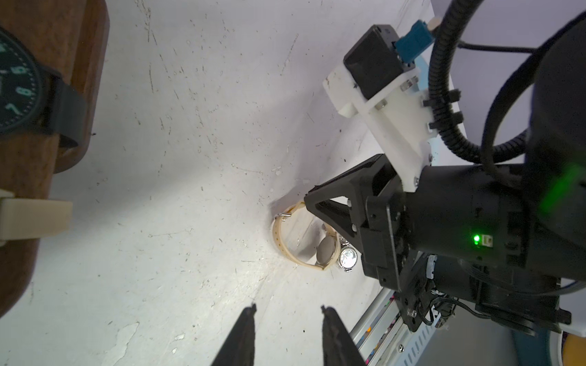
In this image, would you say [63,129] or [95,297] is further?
[95,297]

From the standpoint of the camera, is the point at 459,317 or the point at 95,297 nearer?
the point at 95,297

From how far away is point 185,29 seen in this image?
20.1 cm

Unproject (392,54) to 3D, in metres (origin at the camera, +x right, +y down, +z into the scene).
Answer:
(0.055, -0.066, 0.130)

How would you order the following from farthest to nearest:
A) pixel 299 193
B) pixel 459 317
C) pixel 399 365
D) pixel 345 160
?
pixel 459 317
pixel 399 365
pixel 345 160
pixel 299 193

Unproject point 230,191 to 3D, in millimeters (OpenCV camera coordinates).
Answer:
(-58, 8, 213)

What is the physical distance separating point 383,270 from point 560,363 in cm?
67.3

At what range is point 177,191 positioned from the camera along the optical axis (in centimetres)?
19.0

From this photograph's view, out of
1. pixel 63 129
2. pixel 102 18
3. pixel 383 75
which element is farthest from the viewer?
pixel 102 18

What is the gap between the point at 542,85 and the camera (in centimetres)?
7.5

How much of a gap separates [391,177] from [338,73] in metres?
0.079

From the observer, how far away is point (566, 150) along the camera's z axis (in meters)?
0.068

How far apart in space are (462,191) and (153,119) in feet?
0.726

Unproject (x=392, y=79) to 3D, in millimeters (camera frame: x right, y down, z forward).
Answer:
(56, -55, 133)

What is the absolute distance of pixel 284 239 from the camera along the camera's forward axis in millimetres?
241

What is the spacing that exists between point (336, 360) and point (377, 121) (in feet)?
0.403

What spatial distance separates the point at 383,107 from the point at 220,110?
0.461ft

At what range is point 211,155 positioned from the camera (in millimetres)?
206

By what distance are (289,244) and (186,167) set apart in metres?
0.123

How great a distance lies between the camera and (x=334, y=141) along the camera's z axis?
0.286 metres

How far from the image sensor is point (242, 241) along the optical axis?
217 mm

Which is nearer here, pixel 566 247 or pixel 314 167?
pixel 566 247

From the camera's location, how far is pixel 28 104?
3.41 inches
